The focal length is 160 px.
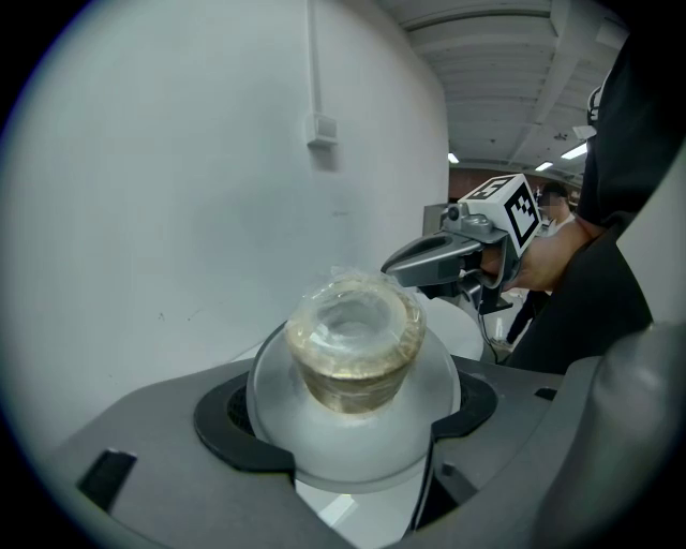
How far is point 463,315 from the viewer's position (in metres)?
0.486

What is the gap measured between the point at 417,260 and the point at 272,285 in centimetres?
40.9

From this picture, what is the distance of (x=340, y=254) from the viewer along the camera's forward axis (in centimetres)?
62.0

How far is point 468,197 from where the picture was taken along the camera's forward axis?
0.561ft

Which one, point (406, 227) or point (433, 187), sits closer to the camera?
point (406, 227)

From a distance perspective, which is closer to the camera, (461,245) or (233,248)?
(461,245)

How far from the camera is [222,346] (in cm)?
36.3

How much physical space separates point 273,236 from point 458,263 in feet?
1.370

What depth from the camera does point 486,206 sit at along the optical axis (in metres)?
0.141

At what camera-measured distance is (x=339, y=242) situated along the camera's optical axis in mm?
598

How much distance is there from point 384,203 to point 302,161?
469 millimetres

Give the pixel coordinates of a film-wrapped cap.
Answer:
[354, 322]

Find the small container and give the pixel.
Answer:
(356, 349)

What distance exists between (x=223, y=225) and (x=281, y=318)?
324 mm

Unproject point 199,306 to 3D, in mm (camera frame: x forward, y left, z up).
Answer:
(306, 347, -75)

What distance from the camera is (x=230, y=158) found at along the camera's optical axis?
27.2 cm

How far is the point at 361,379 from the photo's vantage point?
0.199 ft

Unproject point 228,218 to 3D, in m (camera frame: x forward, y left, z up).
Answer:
(0.315, 0.268, 0.130)

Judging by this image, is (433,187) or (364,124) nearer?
(364,124)
